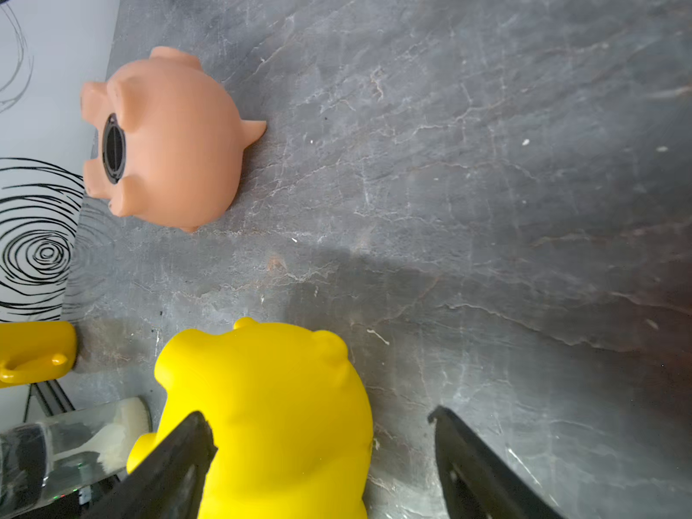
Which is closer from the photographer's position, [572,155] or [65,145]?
[572,155]

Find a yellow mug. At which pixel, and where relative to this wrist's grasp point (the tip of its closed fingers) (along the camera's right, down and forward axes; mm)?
(20, 354), offset (-421, 67, 247)

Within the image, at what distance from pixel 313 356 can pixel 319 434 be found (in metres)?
0.029

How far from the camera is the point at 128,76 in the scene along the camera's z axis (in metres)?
0.169

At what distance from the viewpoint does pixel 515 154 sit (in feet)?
0.508

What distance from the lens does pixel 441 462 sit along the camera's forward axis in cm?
9.1

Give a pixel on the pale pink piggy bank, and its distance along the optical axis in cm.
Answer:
(169,139), 17.5 cm

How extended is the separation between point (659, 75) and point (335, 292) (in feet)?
0.580

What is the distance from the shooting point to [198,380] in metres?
0.115

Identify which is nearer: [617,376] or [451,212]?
[617,376]

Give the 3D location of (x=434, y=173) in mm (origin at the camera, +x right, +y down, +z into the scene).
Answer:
(50, -46, 173)

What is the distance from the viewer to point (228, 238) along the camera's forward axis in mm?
258

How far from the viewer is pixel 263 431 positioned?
109mm

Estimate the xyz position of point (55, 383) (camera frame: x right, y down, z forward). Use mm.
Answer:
(-485, 193, 439)

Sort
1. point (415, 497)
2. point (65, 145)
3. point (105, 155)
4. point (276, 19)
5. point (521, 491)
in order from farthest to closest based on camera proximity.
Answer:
1. point (65, 145)
2. point (276, 19)
3. point (105, 155)
4. point (415, 497)
5. point (521, 491)

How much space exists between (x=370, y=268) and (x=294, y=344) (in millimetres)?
73

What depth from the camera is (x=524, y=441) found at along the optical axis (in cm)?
14.1

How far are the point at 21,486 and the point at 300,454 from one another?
268 millimetres

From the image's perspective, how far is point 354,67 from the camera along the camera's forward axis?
209 millimetres
